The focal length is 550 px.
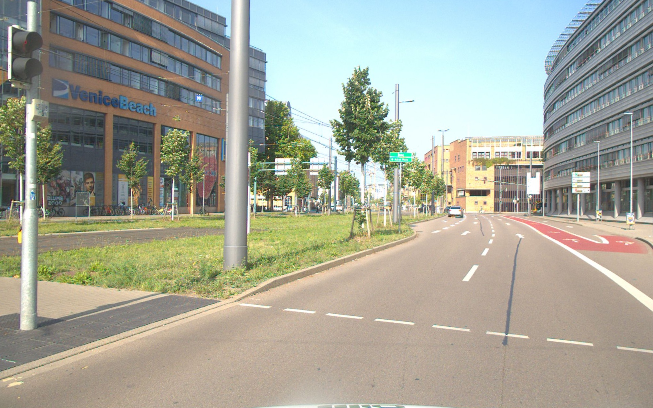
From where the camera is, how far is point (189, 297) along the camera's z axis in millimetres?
8204

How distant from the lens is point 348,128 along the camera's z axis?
19893 mm

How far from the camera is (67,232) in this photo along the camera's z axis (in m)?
24.3

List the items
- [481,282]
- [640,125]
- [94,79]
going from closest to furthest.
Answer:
[481,282], [640,125], [94,79]

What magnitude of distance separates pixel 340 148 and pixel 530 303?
12269 millimetres

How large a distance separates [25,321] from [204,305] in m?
2.32

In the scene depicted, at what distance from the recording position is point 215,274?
33.7 feet

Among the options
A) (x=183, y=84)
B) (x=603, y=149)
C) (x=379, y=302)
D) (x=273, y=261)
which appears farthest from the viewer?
(x=183, y=84)

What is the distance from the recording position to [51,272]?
33.9 ft

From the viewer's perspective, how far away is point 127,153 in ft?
164

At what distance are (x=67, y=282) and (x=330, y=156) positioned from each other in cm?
6307

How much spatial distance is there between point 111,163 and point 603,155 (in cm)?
5518

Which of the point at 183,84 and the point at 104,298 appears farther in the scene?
the point at 183,84

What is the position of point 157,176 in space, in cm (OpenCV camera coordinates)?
(-2101, -274, 6614)

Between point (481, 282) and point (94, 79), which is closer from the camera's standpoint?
point (481, 282)

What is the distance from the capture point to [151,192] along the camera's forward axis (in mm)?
65687

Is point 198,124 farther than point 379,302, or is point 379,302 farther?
point 198,124

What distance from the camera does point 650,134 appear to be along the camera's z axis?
50250 mm

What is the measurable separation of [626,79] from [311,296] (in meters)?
57.4

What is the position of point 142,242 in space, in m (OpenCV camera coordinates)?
(-6.75, 1.43, 19.60)

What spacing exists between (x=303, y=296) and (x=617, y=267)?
9.83 meters

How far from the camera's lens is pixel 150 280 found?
9064 mm

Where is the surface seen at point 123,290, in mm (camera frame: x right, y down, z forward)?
(-3321, 1360, 8754)
